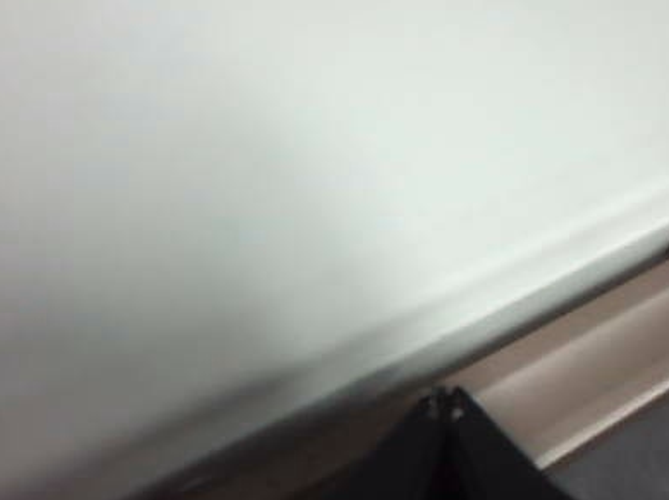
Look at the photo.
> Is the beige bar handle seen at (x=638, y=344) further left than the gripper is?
No.
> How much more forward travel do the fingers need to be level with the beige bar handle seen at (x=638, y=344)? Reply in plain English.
To be level with the beige bar handle seen at (x=638, y=344), the gripper must still advance 2.9 cm.
